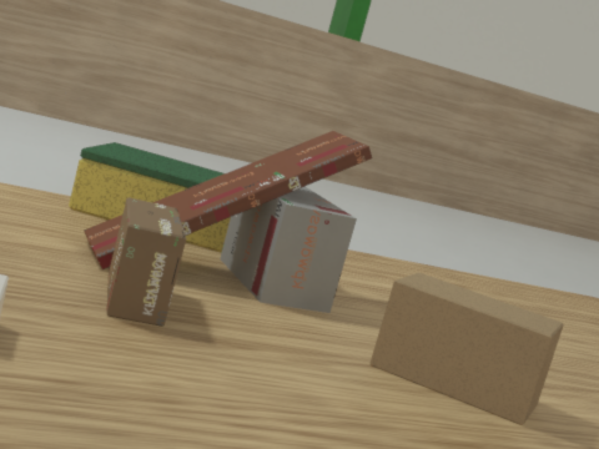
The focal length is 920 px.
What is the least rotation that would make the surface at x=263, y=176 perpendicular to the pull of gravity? 34°
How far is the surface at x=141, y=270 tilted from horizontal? 90°
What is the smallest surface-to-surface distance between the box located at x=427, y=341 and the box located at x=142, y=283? 9.6 cm
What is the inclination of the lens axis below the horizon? 10°
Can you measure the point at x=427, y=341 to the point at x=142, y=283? 12.9 cm
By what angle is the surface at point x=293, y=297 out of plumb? 0°
